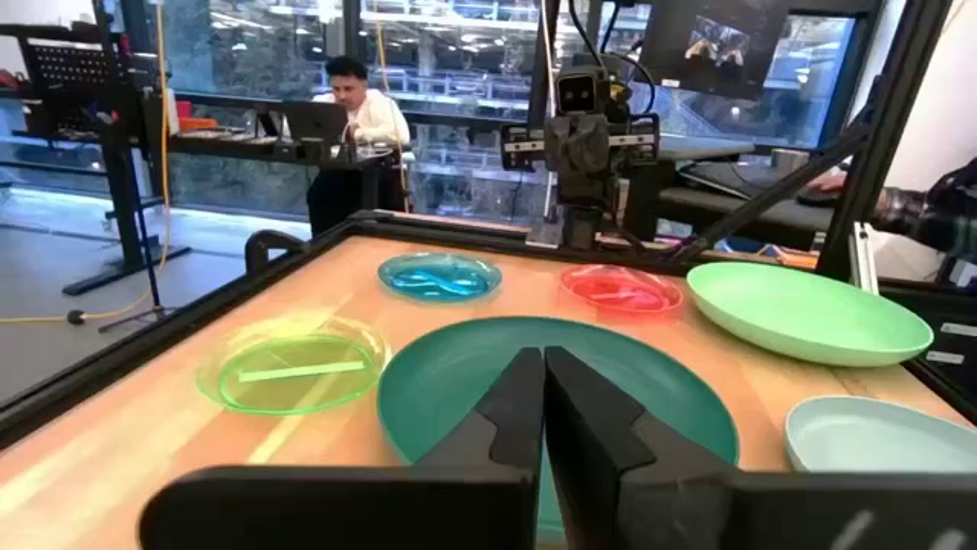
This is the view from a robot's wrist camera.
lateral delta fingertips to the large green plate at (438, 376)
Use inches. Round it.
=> Left by 2 inches.
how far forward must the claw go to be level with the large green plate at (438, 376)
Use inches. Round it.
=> 10 inches.
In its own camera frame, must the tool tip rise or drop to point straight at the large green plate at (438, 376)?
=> Down.
